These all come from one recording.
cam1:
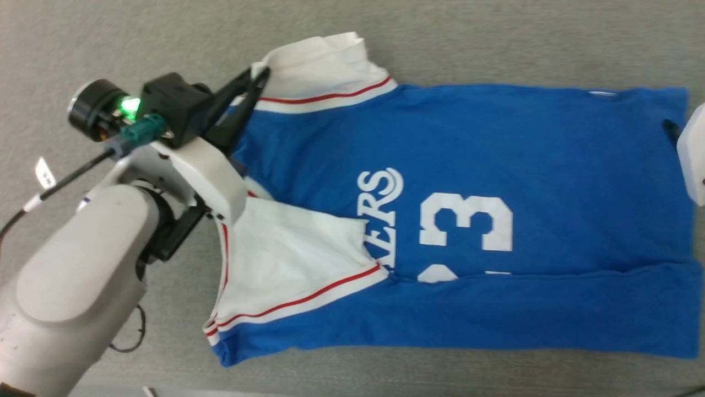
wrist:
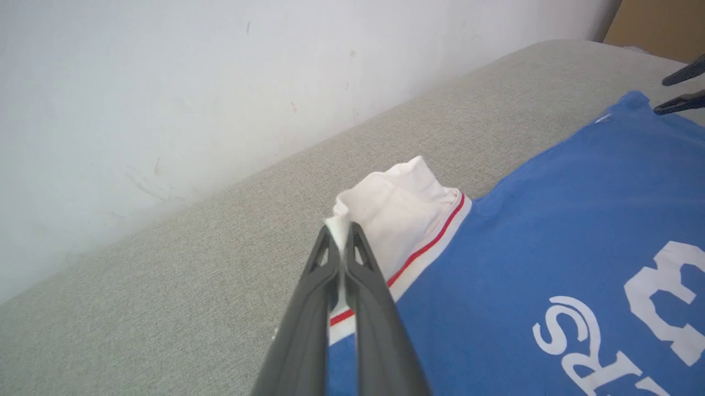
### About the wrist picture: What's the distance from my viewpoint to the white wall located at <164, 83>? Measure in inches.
13.3 in

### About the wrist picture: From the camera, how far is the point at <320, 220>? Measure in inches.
10.2 in

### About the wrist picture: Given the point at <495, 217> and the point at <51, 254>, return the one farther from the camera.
The point at <51, 254>

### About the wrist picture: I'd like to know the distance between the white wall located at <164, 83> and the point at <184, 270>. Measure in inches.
9.6 in

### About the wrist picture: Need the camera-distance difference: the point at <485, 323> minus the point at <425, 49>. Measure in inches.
-13.4 in

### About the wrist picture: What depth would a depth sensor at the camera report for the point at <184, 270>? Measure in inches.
9.8 in

